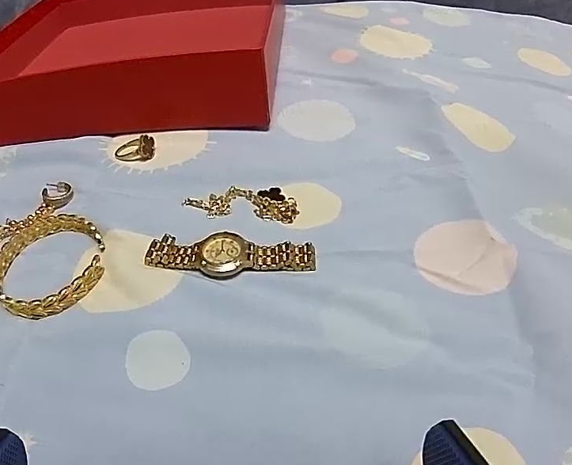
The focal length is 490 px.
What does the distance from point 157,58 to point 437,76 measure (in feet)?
0.660

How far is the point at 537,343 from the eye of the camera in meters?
0.173

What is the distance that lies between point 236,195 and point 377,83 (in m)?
0.147

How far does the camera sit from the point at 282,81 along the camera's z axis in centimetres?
32.7

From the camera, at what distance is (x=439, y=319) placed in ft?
0.598

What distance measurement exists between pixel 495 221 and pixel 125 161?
0.200 metres

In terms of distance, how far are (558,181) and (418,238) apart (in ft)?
0.356

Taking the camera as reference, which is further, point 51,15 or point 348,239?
point 51,15

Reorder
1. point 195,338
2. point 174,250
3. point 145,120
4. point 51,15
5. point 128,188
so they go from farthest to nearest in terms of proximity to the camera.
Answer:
point 51,15 > point 145,120 > point 128,188 > point 174,250 > point 195,338

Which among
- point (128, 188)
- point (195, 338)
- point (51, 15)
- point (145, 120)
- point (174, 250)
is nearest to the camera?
point (195, 338)

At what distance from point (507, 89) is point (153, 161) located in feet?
0.840

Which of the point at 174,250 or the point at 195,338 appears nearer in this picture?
the point at 195,338

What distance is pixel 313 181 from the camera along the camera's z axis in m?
0.246

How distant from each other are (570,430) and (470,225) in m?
0.107

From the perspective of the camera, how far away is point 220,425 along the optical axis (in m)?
0.152

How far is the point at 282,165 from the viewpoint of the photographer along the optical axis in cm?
25.8

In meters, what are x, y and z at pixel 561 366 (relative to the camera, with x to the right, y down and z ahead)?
(0.110, 0.048, 0.164)

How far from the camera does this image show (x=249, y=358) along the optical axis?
0.561ft

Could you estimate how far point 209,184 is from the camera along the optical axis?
9.72 inches

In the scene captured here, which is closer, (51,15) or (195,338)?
(195,338)

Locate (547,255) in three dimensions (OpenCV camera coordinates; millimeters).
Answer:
(125, 8, 207)

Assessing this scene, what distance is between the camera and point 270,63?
0.900 feet

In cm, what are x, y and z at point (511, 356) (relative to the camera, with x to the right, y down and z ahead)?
(8.8, 4.5, 16.9)
